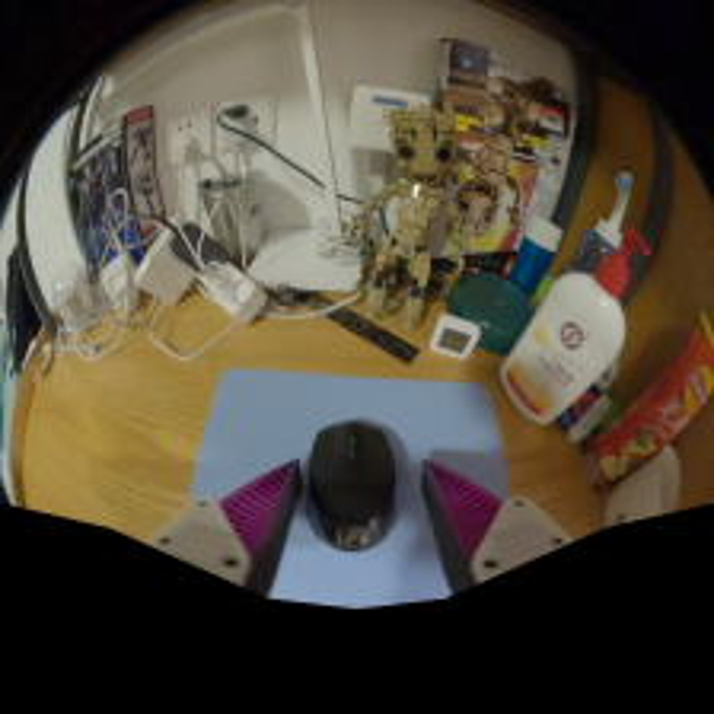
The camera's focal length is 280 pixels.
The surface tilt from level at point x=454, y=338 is 81°.
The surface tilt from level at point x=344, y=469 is 16°.
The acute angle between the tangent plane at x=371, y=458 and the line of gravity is 67°.
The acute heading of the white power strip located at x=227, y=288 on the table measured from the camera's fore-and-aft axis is 56°.
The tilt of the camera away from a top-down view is 38°.
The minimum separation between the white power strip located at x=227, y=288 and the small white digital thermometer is 6.9 in.
